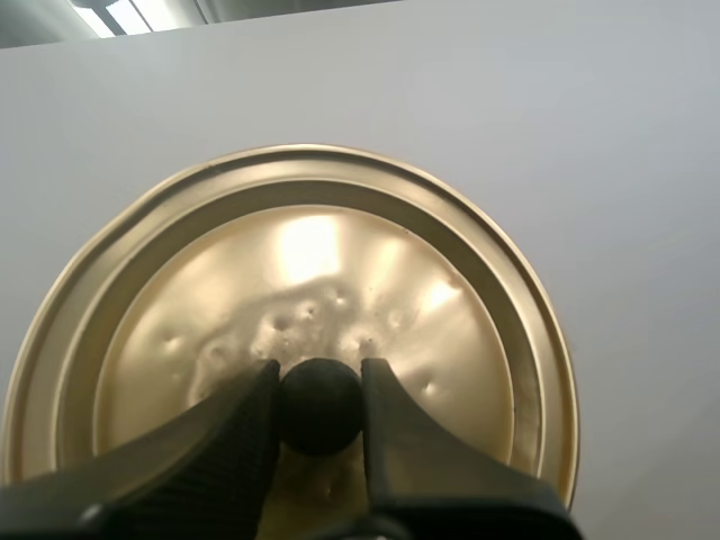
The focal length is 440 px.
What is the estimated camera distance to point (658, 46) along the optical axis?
1.419 feet

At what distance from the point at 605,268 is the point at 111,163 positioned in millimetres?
472

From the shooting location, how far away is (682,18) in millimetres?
436

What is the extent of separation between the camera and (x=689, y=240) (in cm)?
42.5

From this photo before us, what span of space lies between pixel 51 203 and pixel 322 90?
26.5 centimetres

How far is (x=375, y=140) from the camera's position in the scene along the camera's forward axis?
0.408 meters

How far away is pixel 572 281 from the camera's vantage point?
16.40 inches

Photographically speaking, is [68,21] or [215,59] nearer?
[215,59]

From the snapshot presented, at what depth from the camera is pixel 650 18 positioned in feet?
1.424

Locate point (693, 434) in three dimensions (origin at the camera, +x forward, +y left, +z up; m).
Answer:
(0.426, -0.320, -0.164)

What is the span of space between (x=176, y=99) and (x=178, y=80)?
1.9 centimetres

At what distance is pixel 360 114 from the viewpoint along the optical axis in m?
0.410

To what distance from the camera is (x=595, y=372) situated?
0.418 meters

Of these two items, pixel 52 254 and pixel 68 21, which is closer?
pixel 52 254

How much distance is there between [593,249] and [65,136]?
1.649 ft

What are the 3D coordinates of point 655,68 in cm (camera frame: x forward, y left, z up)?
(43.1, -28.6, 20.0)

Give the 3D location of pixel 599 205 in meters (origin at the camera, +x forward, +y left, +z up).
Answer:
(0.420, -0.223, 0.061)

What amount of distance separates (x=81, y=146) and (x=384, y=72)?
0.941 feet

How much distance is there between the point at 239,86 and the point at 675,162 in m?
0.429

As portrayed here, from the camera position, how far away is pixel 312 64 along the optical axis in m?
0.410
